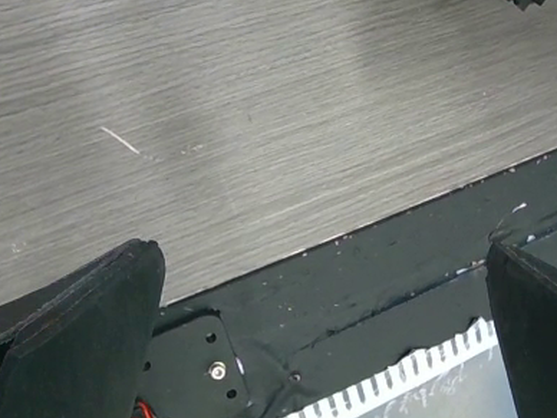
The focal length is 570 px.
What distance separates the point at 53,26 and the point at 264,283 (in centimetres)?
18.8

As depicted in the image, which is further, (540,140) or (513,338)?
(540,140)

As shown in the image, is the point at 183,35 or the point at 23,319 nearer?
the point at 23,319

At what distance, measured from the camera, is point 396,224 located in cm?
37.8

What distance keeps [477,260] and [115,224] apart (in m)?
0.248

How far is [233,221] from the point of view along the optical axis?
34.7cm

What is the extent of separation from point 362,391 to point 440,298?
0.085 metres

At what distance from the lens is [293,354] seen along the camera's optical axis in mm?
373

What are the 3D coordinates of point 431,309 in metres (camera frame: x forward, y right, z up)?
(0.396, 0.109, -0.071)

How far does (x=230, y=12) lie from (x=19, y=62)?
114mm

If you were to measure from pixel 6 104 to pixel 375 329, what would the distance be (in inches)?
10.30

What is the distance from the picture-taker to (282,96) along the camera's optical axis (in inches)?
13.37

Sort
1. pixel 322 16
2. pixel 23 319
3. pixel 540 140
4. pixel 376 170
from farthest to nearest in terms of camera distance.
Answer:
pixel 540 140, pixel 376 170, pixel 322 16, pixel 23 319

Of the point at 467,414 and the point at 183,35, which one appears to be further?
the point at 467,414

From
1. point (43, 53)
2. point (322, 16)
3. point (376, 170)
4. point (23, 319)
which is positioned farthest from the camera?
point (376, 170)

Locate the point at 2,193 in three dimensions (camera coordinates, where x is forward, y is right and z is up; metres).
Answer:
(0.310, -0.144, 0.009)

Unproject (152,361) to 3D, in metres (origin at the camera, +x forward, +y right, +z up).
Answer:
(0.347, -0.073, -0.090)

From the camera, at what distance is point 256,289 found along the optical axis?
35.9 centimetres

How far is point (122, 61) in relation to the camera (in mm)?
312

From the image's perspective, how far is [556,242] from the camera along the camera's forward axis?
0.415 m

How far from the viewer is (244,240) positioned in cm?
35.1

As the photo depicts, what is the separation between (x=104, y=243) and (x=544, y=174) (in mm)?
310

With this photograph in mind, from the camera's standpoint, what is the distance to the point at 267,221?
1.158 feet
